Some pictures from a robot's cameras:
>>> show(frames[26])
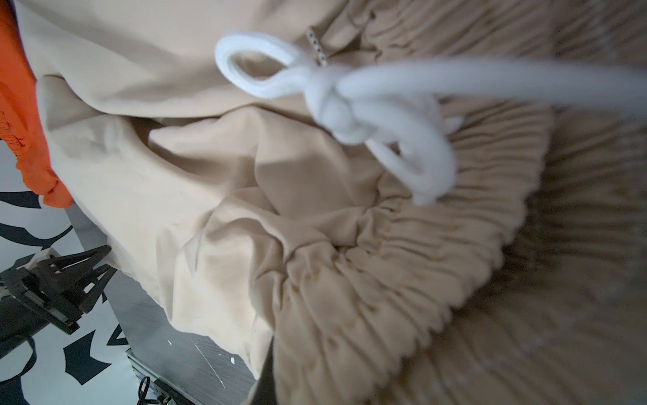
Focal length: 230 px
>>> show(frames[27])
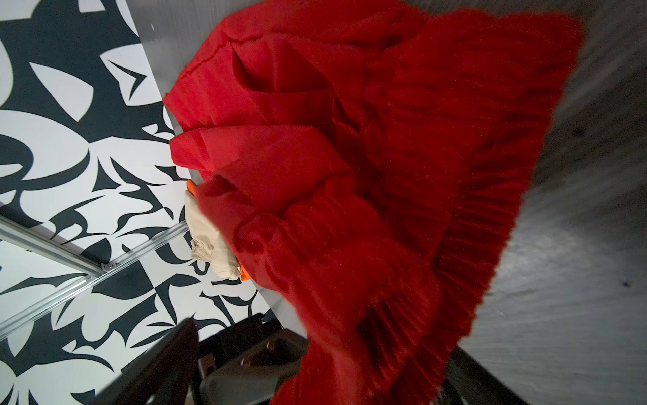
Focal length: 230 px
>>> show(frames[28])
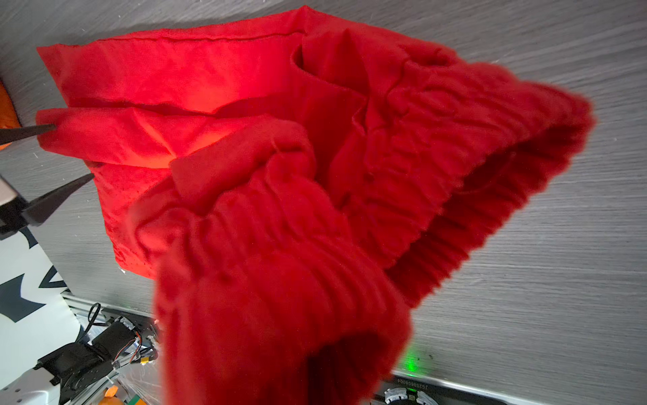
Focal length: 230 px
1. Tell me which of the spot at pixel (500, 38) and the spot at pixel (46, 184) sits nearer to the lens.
spot at pixel (500, 38)
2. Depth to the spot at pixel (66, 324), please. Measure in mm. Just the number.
659
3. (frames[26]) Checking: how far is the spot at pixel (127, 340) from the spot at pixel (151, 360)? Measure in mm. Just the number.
140
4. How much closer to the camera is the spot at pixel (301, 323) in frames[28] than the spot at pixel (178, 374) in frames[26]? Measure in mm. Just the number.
323
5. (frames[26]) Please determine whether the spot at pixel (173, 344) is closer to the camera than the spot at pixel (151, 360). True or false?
true
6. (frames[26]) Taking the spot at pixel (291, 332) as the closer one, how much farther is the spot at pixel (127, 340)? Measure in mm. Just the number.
494
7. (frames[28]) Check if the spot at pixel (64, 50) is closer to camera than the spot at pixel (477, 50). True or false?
false
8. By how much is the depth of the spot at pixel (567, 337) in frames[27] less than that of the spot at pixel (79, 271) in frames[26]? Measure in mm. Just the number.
239
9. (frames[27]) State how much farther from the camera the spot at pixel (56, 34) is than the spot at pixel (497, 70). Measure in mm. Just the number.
301
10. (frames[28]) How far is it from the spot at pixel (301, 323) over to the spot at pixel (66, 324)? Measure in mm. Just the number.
963
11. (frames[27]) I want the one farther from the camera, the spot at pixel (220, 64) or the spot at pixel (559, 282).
spot at pixel (220, 64)
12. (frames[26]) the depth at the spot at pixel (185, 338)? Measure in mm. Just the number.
317
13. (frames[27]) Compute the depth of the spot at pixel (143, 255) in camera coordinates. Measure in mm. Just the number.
889
